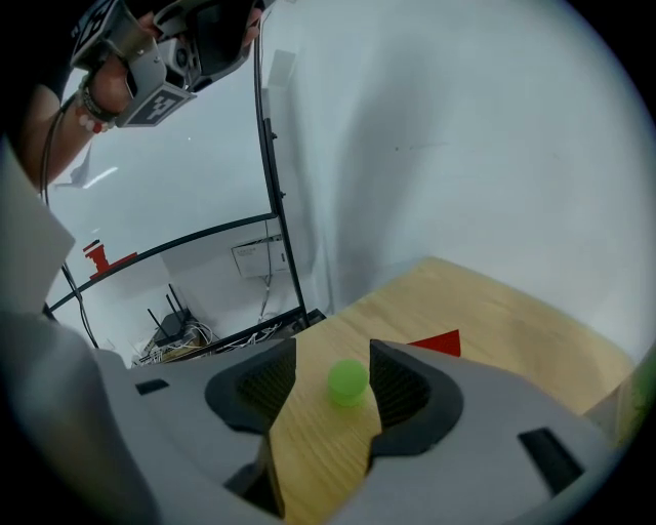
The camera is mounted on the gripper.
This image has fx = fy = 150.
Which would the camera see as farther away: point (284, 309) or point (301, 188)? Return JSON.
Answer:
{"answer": "point (284, 309)"}
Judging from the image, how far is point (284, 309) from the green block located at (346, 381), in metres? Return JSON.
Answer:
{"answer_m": 0.90}
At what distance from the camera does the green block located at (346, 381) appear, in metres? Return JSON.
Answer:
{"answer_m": 0.09}
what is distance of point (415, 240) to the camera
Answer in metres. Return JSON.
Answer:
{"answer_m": 0.35}
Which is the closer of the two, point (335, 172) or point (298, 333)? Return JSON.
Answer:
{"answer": "point (298, 333)"}
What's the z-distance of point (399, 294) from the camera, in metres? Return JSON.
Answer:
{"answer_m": 0.22}
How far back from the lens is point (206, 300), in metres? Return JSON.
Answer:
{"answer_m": 0.68}
